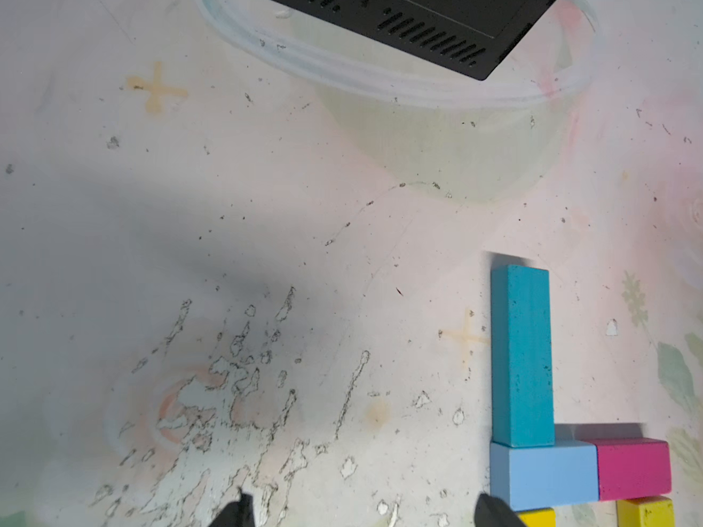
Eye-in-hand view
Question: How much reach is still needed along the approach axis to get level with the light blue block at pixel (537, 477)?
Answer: In the pointing direction, the distance still to close between the jaws and the light blue block at pixel (537, 477) is 5.9 cm.

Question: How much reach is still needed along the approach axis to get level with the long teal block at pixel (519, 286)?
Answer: In the pointing direction, the distance still to close between the jaws and the long teal block at pixel (519, 286) is 11.0 cm.

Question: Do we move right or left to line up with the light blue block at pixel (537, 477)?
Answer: To center on the light blue block at pixel (537, 477), the arm must translate right.

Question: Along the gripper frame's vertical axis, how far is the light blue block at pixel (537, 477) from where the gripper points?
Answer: The up/down move of the end effector in its own frame that lines it up with the light blue block at pixel (537, 477) is 7.1 cm down.

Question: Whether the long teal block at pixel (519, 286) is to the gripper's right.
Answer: Yes.

